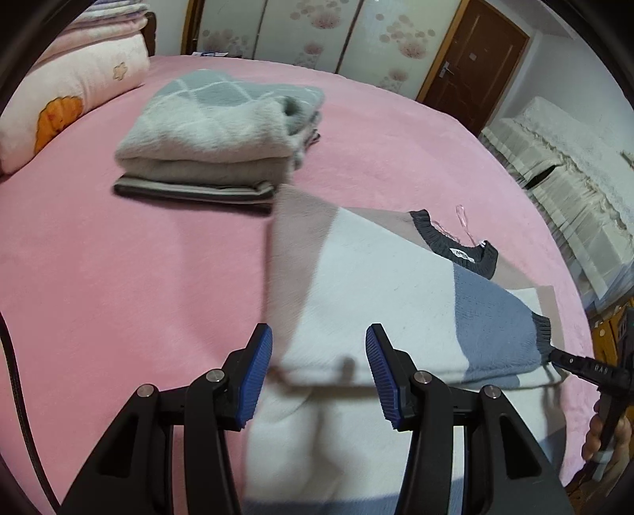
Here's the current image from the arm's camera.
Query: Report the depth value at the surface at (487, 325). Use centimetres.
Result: ~20.6 centimetres
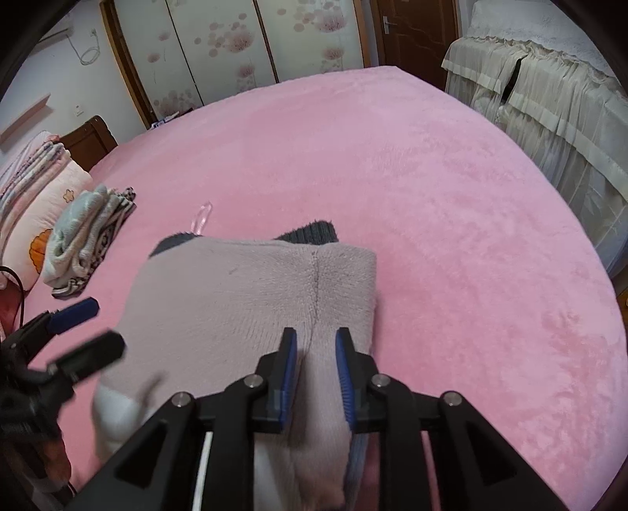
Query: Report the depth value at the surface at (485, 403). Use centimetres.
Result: ~11.7 centimetres
